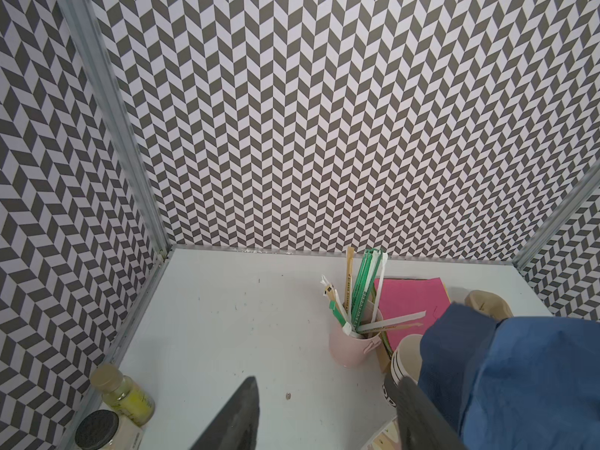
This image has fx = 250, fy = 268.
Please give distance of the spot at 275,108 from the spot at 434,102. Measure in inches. 13.8 inches.
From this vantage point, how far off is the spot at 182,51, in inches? 19.8 inches.
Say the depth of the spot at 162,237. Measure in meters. 0.716 meters.
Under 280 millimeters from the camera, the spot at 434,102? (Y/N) N.
